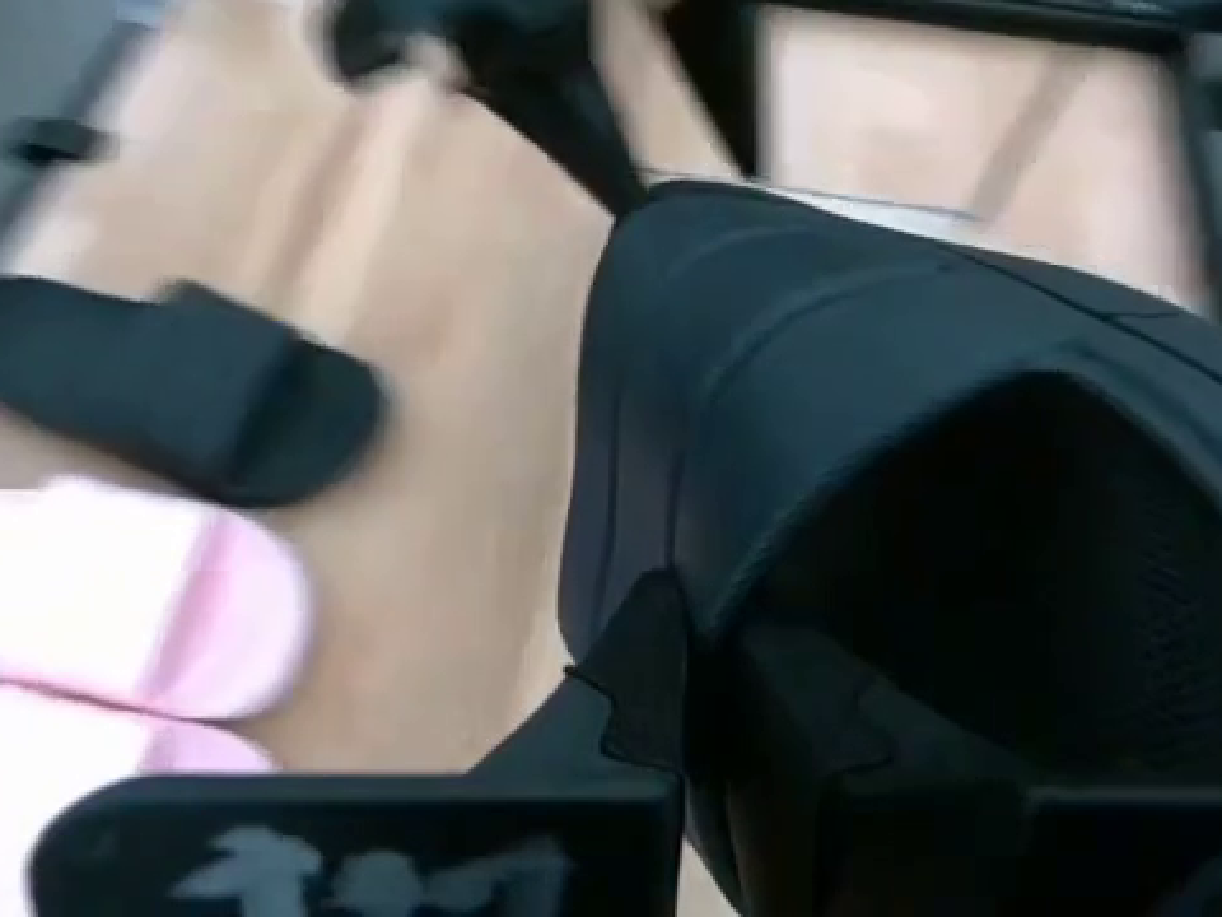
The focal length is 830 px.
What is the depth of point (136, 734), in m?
0.34
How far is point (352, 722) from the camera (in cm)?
38.0
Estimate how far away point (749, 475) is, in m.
0.10
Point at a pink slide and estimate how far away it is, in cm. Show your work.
Location: (85, 587)
Edge pixels: (29, 682), (73, 481)
Apparent size = √((73 − 29)² + (682 − 481)²) = 206 px
Physical size ≈ 9.1 cm
Distance from the camera = focal length × physical size ÷ apparent size = 830 × 9.1 ÷ 206 = 36.7 cm
